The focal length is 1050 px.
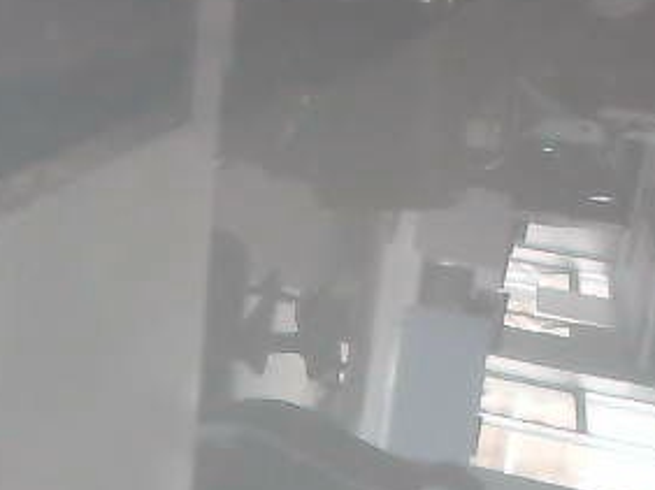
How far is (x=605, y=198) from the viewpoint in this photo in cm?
33.0

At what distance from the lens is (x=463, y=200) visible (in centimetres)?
33.7

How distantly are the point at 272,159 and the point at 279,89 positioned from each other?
0.022 meters

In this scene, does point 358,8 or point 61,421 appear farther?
point 61,421

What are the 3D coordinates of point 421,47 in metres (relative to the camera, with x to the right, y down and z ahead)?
(0.029, -0.061, 0.327)

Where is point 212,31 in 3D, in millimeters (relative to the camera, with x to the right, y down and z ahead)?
(-35, -66, 334)

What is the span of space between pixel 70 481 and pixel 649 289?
0.215 m

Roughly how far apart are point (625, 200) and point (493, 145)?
46mm

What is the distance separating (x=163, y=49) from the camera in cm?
33.8

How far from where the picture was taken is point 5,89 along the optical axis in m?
0.349

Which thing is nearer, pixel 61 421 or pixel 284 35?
pixel 284 35

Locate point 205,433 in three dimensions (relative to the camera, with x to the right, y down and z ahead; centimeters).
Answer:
(-4.3, 6.6, 37.2)

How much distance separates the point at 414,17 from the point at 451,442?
0.143 meters

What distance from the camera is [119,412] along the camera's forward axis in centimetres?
37.5

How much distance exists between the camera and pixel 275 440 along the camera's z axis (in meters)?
0.368

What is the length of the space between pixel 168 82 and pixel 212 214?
44mm

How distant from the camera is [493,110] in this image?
12.93 inches

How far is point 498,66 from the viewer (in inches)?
12.78

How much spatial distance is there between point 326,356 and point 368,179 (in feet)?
0.203

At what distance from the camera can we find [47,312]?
36.9 centimetres
